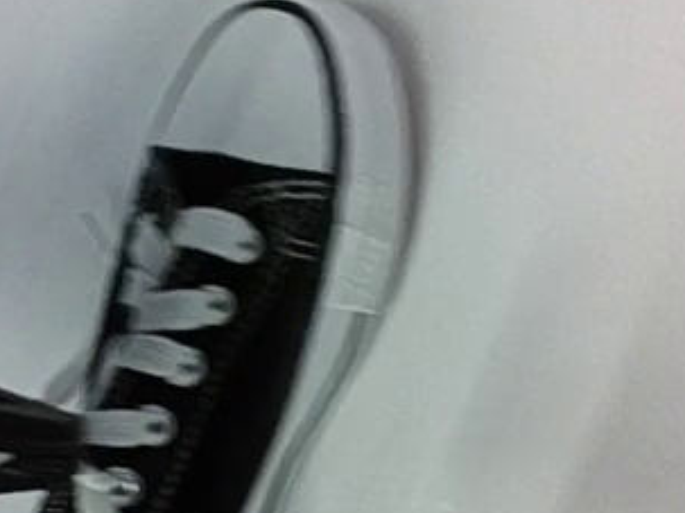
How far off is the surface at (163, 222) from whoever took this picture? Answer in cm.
Its depth is about 20.3 centimeters.

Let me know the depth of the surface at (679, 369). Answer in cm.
16.9 centimeters, roughly.

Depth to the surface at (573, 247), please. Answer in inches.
I'd say 7.5 inches.

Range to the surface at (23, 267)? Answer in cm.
Maybe 31.1 centimeters.

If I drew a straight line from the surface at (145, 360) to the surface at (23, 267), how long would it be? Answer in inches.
That's roughly 6.2 inches.

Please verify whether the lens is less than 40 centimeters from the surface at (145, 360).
Yep.

